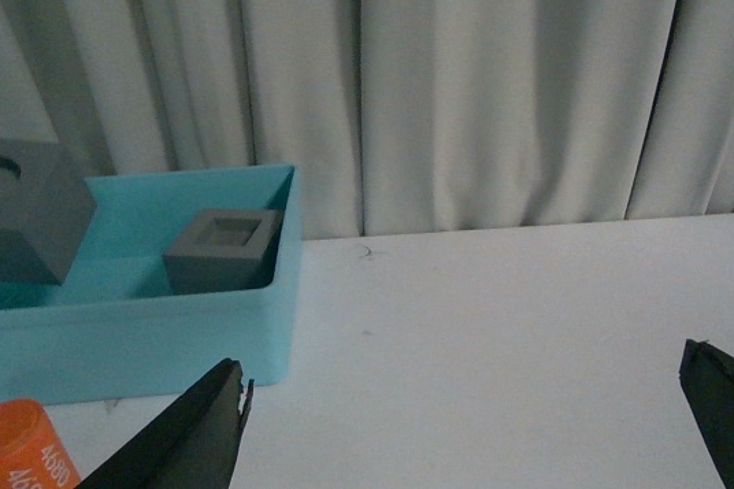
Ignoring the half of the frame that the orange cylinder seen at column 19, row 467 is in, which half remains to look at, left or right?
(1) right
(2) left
1
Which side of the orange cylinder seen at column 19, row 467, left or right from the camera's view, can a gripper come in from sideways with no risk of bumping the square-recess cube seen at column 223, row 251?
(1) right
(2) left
2
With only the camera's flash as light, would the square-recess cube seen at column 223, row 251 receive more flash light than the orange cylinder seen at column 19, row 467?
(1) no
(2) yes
1
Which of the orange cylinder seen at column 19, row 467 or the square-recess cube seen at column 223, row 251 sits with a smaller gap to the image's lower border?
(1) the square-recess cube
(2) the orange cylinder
2
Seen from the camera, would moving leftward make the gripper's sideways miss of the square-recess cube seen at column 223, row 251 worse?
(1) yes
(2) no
2
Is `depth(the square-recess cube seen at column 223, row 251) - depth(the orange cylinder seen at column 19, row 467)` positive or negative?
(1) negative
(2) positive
2
